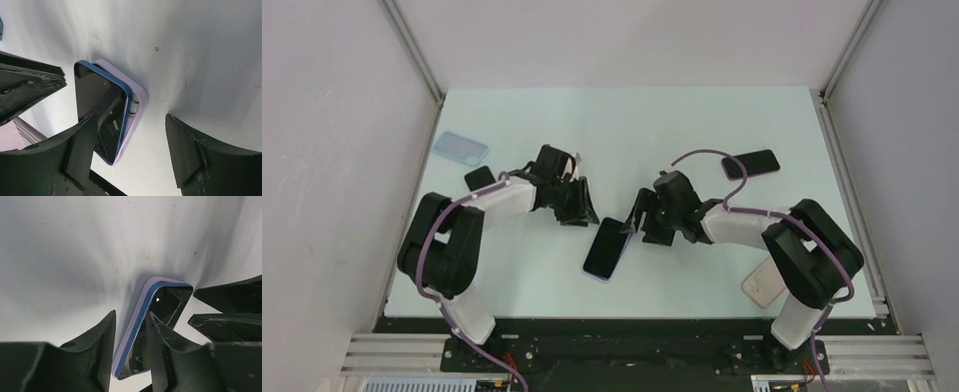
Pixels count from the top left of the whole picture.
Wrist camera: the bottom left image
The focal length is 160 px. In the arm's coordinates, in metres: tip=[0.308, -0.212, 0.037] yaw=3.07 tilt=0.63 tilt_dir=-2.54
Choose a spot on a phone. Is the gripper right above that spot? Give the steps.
Phone: at (172, 300)
Going straight down, the gripper lands at: (120, 301)
Offset right in the image ≈ 0.055 m
Offset up in the image ≈ -0.005 m
Image right, in the arm's axes = (cos(yaw), sin(yaw)) = (cos(3.07), sin(3.07)) = (-0.997, 0.072)
Image up, in the arm's axes = (-sin(yaw), cos(yaw)) = (-0.072, -0.997)
Move = offset right × image right + offset up × image up = 0.055 × (-0.997, 0.072) + (-0.005) × (-0.072, -0.997) = (-0.054, 0.009) m
Target = tip + move = (0.308, -0.212) + (-0.054, 0.009) = (0.254, -0.203) m
Distance to move = √((-0.054)² + 0.009²) = 0.055 m
Lined up (within 0.02 m)? 0.055 ≥ 0.02, so no
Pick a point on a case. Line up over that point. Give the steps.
Case: at (132, 326)
Going straight down, the gripper lands at: (120, 301)
Offset right in the image ≈ 0.011 m
Offset up in the image ≈ -0.033 m
Image right, in the arm's axes = (cos(yaw), sin(yaw)) = (cos(3.07), sin(3.07)) = (-0.997, 0.072)
Image up, in the arm's axes = (-sin(yaw), cos(yaw)) = (-0.072, -0.997)
Move = offset right × image right + offset up × image up = 0.011 × (-0.997, 0.072) + (-0.033) × (-0.072, -0.997) = (-0.009, 0.034) m
Target = tip + move = (0.308, -0.212) + (-0.009, 0.034) = (0.299, -0.178) m
Distance to move = √((-0.009)² + 0.034²) = 0.035 m
Lined up before the move (within 0.02 m)? 0.035 ≥ 0.02, so no
